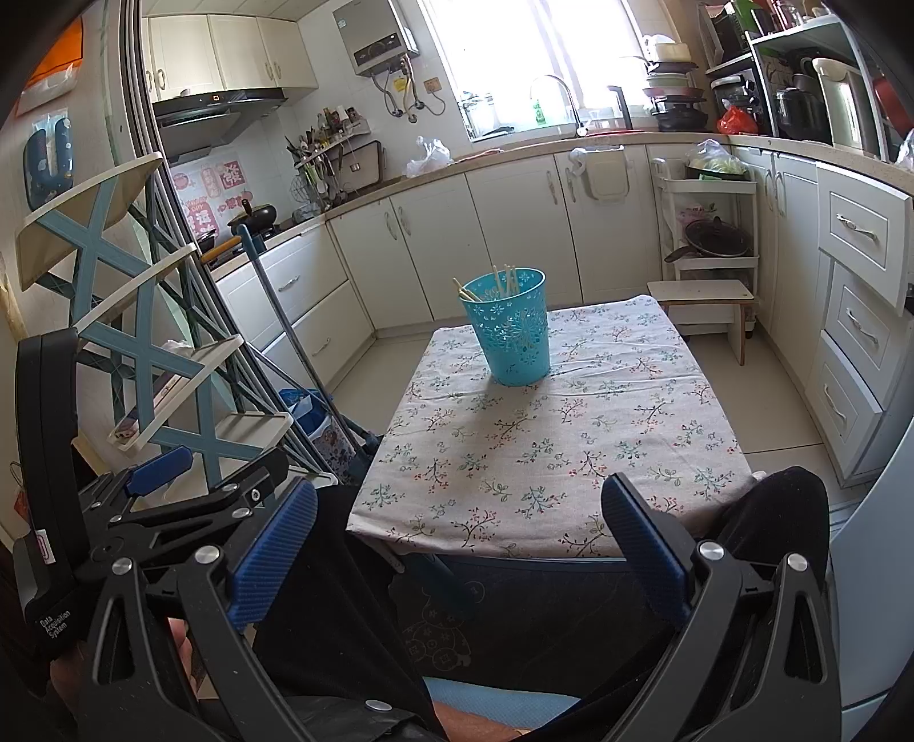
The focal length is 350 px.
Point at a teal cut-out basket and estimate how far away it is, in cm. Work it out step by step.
Pixel: (512, 331)
Endpoints: (474, 329), (546, 325)
Size in pixels = √((546 − 474)² + (329 − 325)²) = 72 px
Actual size ≈ 11.1 cm
Depth = focal length × actual size / size in pixels = 350 × 11.1 / 72 = 54.0 cm
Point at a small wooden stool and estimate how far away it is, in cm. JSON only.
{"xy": [668, 292], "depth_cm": 100.6}
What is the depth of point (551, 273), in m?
1.447
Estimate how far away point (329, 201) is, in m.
1.851
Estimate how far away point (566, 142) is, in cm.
106.9
